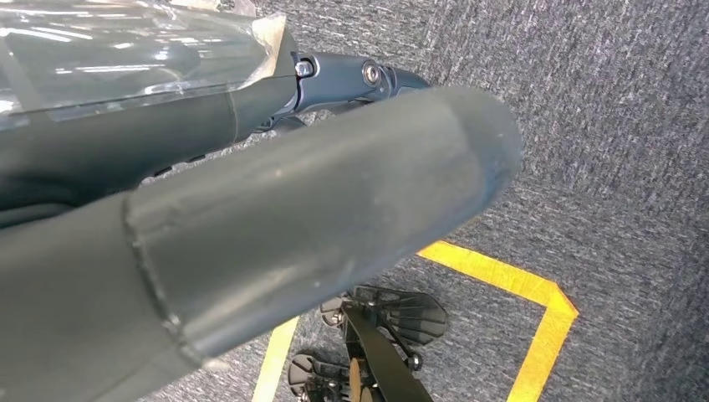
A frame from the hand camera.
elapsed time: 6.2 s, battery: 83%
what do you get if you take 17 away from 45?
45 minus 17 is 28.
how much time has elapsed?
6.2 seconds have elapsed.
What's the distance to the floor at (x=618, y=126) from the camera position in centimetres?
It's roughly 61.7 centimetres from the lens.
Any idea how far point (x=403, y=279) is from point (x=398, y=44) in centimetres?
Looks like 44.2 centimetres.
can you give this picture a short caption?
robot fingers above a taped carpet
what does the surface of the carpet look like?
it has a speckled, flecked texture with lighter and darker bits.
How far do you reckon the floor at (x=618, y=126) is from point (x=605, y=27) in centimetres?
They're about 16.9 centimetres apart.
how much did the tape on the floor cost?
i can't tell what the tape cost from a photo.
